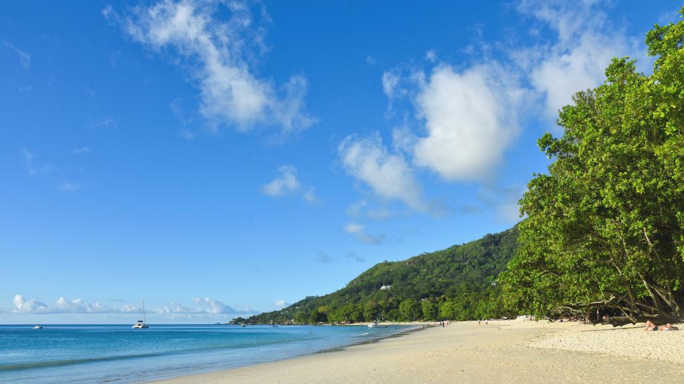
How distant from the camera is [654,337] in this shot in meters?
24.0

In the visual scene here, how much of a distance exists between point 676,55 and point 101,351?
86.2 m

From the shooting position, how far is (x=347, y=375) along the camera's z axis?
2100cm

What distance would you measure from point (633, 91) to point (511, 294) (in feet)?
156

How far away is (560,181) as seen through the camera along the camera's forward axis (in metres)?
25.3

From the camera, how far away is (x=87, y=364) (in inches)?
1761

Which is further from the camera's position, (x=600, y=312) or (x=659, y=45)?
(x=600, y=312)

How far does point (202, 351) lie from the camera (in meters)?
63.1

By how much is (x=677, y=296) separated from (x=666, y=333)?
10.5 metres

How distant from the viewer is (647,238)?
22625mm

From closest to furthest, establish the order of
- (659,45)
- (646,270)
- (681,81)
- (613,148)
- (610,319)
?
1. (681,81)
2. (659,45)
3. (613,148)
4. (646,270)
5. (610,319)

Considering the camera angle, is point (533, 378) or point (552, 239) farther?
point (552, 239)

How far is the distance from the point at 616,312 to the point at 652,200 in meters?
33.4

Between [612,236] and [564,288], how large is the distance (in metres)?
15.0

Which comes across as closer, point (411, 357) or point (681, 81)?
point (681, 81)

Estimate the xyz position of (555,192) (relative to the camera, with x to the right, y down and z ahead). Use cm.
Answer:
(1342, 2, 2569)

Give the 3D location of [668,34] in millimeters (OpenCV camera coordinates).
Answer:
(12403, -6005, 15531)

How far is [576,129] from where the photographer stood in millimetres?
26562

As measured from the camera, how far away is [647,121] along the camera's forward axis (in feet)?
64.7

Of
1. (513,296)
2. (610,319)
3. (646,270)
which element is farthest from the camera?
(513,296)

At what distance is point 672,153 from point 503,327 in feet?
232

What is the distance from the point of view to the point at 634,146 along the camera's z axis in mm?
20938

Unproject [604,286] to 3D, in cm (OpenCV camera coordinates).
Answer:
(1923, 691, 2989)
